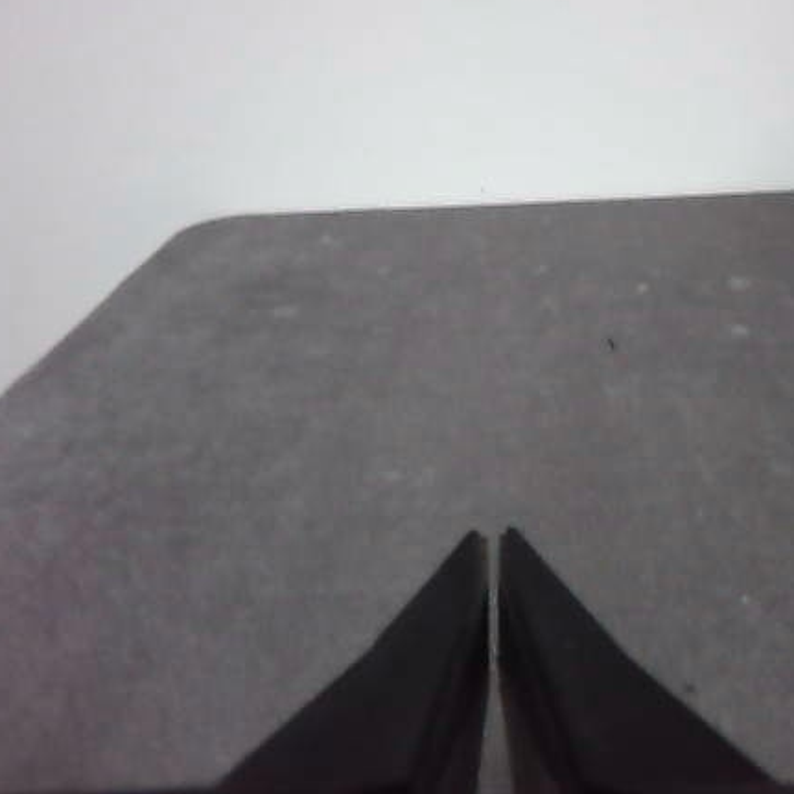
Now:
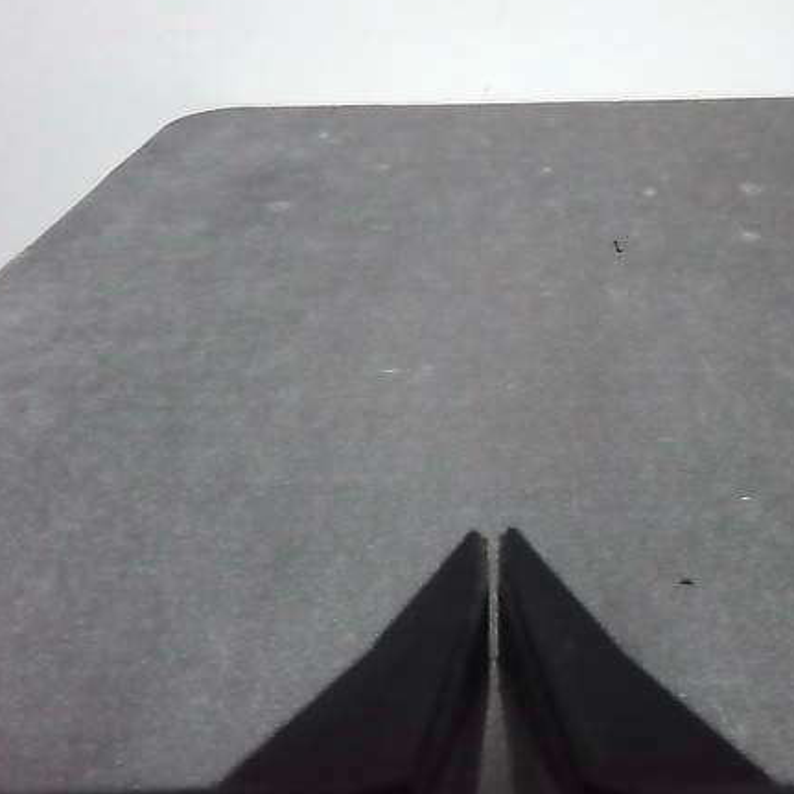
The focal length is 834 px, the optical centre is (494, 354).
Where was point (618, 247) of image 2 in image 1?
[612, 345]
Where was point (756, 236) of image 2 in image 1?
[746, 330]
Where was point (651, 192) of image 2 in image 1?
[643, 289]
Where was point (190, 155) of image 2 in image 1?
[199, 264]
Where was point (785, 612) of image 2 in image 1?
[788, 719]
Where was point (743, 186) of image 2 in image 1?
[732, 281]
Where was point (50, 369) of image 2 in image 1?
[61, 483]
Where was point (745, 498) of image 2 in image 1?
[744, 599]
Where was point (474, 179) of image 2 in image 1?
[472, 280]
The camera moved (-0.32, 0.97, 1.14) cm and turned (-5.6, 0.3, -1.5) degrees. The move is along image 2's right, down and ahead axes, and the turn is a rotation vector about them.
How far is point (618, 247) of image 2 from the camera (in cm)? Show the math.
Same point in image 1: (612, 345)
Lens distortion: small
Without the rotation = (612, 345) rotated by (5.6, -0.3, 1.5) degrees = (609, 266)
Shift in y = 266 − 247 = 19 px
Pixels from centre = 266 − 354 = -88 px
Depth = (focal length × move down − pixels from centre × move ahead) ÷ shift = (834 × 0.97 − (-88) × 1.14) ÷ 19 = (808.98 − (-100.32)) ÷ 19 = 909.3 ÷ 19 = 47.9 cm
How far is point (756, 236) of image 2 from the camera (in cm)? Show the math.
Same point in image 1: (746, 330)
Lens distortion: small
Without the rotation = (746, 330) rotated by (5.6, -0.3, 1.5) degrees = (745, 255)
Shift in y = 255 − 236 = 19 px
Pixels from centre = 255 − 354 = -99 px
Depth = (focal length × move down − pixels from centre × move ahead) ÷ shift = (834 × 0.97 − (-99) × 1.14) ÷ 19 = (808.98 − (-112.86)) ÷ 19 = 921.84 ÷ 19 = 48.5 cm
